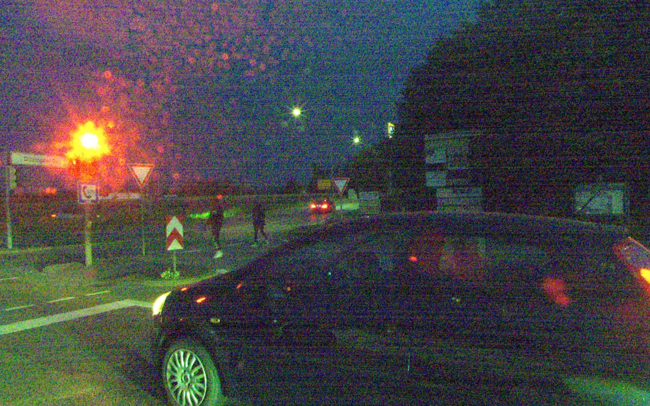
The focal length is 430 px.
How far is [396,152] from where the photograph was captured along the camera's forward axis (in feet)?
86.1

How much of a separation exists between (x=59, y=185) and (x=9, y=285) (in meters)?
3.38

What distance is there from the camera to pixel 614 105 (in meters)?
20.7

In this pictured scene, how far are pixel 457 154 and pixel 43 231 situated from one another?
27.8 m

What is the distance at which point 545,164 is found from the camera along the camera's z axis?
60.2ft

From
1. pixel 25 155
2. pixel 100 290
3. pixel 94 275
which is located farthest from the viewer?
pixel 25 155

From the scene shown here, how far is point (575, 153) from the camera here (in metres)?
19.5

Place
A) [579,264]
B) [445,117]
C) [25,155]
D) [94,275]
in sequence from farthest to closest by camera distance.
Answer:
[445,117] > [25,155] > [94,275] > [579,264]

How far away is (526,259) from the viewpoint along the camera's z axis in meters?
2.18

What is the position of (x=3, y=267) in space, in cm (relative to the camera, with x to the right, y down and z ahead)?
(-925, 177, 1194)

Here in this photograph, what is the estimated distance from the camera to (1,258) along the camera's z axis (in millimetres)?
13955

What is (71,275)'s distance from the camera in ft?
33.4

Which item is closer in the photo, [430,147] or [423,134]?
[430,147]

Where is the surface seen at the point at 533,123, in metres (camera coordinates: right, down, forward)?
(9.62, -3.53, 20.53)

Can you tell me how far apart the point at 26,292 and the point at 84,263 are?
3.97 metres

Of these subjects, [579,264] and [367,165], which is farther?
[367,165]

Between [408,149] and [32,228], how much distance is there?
26.3m

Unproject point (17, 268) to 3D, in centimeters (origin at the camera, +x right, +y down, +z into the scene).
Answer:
(-851, 175, 1152)

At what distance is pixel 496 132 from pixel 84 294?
18.8 m

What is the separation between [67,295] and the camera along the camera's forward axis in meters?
7.71

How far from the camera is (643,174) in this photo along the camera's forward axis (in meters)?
18.6

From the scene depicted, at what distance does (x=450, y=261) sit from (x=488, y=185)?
25.3m

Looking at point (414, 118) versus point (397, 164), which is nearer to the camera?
point (414, 118)
